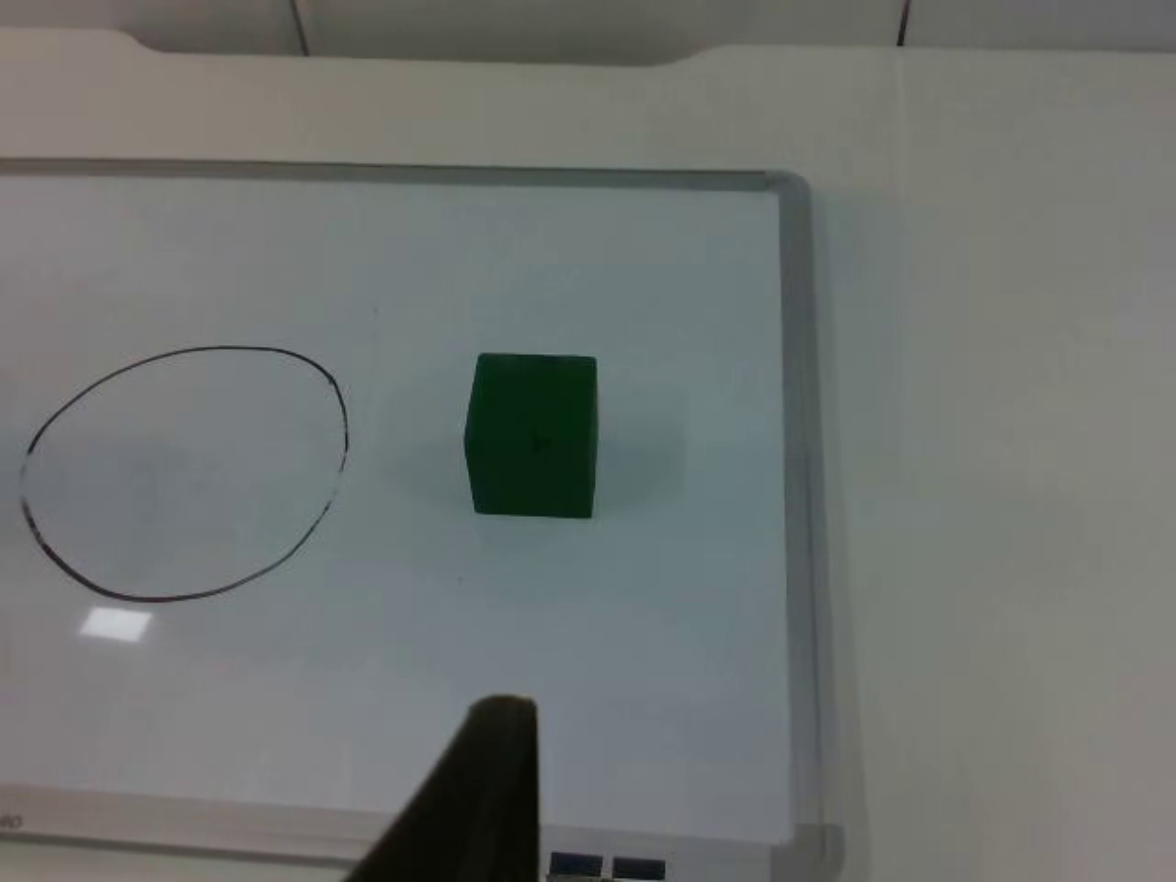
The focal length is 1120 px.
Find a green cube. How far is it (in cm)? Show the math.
Position in the image: (533, 403)
Edges: (529, 514), (533, 355)
Apparent span = √((533 - 529)² + (514 - 355)²) = 159 px
True span ≈ 6.5 cm
Distance = focal length × true span / apparent span = 1120 × 6.5 / 159 = 45.8 cm
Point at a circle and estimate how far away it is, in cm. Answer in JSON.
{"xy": [186, 473], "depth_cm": 49.0}
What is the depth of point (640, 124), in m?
0.651
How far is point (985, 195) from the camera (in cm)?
59.1
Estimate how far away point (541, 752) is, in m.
0.398
